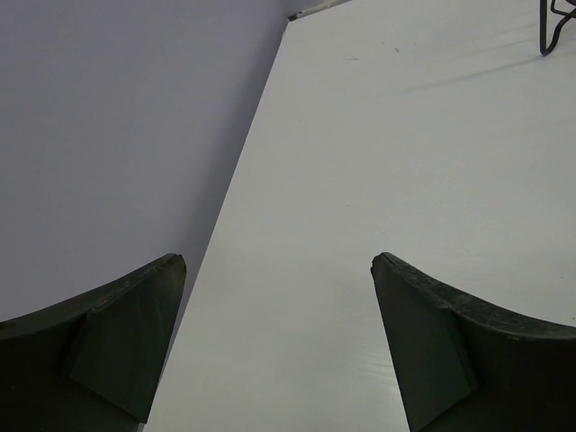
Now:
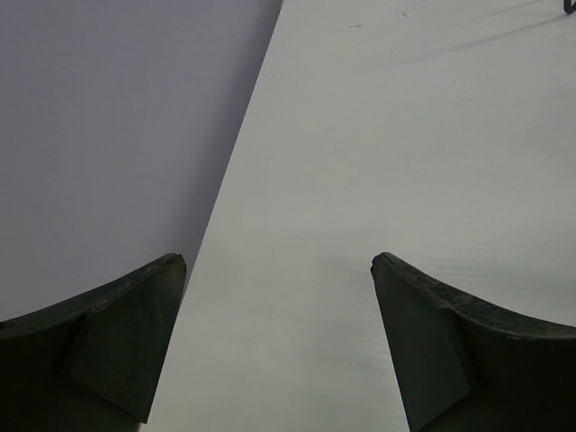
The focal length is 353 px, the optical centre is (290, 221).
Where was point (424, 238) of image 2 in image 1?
[417, 256]
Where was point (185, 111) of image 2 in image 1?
[190, 133]
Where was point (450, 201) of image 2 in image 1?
[441, 221]
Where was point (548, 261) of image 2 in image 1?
[532, 278]
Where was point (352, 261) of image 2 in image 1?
[349, 278]
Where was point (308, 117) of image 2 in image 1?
[307, 142]
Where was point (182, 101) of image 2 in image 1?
[187, 124]
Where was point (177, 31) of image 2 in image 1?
[185, 60]
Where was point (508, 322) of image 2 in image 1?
on the gripper
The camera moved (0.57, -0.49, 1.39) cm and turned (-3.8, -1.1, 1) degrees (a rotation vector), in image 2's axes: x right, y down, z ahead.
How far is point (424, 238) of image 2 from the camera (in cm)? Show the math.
Match in image 1: (417, 256)
Lens distortion: small
With the camera's turn undone = (417, 256) rotated by (3.8, 1.1, -1) degrees = (425, 230)
Parallax in y = 230 - 238 = -8 px, too small to triangulate
Depth: about 24.8 cm
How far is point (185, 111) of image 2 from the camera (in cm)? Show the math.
Match in image 1: (190, 133)
Lens distortion: small
With the camera's turn undone = (190, 133) rotated by (3.8, 1.1, -1) degrees = (194, 110)
Parallax in x = 194 - 185 = 9 px, too small to triangulate
Depth: about 37.9 cm
